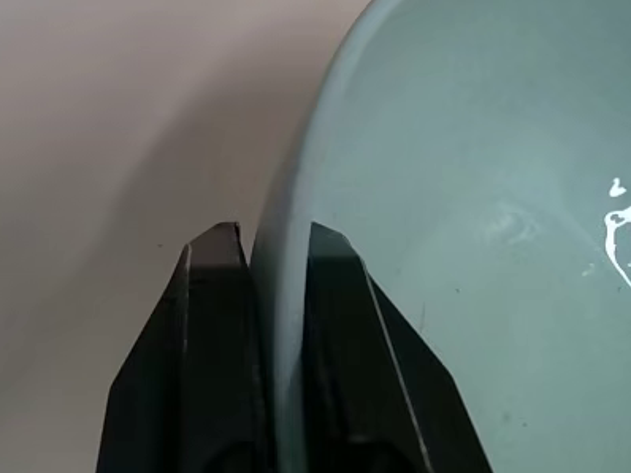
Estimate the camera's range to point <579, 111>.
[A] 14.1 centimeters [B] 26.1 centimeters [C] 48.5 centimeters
A
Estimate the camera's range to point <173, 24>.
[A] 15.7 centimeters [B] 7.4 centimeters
A
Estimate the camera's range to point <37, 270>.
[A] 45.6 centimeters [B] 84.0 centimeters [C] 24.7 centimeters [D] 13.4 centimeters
D
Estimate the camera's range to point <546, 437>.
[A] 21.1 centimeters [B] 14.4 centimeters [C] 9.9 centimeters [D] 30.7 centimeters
B
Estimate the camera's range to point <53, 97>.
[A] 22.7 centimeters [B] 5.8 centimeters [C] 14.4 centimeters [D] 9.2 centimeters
C
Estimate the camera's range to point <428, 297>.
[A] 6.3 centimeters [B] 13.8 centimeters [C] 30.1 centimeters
B
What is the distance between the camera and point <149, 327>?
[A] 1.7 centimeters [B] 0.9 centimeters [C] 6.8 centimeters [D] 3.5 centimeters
C
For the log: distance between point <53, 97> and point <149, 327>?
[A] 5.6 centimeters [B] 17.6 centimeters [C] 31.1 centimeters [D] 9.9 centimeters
D
